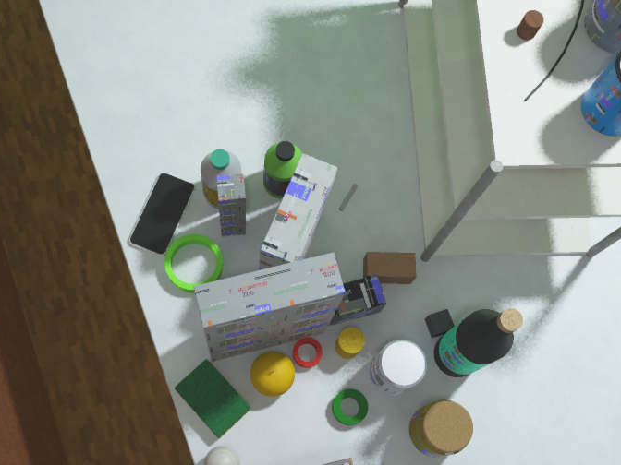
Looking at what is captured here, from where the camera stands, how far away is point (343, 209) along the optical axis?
1.453m

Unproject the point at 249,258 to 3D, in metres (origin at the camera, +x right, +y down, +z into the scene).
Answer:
(-0.103, 0.045, 1.420)

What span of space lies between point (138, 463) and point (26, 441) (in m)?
0.422

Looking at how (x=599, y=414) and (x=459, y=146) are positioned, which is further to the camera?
(x=599, y=414)

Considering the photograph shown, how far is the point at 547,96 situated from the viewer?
1.070 m

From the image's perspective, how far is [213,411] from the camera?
1.317 m

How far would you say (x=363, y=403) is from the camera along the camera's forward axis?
1345 mm

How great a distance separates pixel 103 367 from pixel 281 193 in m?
0.953

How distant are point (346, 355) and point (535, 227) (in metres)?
0.405

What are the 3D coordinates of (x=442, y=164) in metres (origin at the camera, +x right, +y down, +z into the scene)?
(0.231, -0.119, 1.484)

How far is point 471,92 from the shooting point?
1.297m

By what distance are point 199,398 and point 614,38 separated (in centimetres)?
79.4

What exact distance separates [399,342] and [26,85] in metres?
1.535

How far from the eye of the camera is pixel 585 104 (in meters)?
1.051

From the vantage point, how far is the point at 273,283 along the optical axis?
3.600 ft

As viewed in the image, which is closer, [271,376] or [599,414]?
[271,376]

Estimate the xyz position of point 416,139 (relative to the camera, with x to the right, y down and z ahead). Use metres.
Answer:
(0.187, -0.164, 1.494)

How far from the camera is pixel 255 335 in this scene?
123.2cm

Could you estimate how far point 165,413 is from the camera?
6.944 feet

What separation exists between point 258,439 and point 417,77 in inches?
27.49
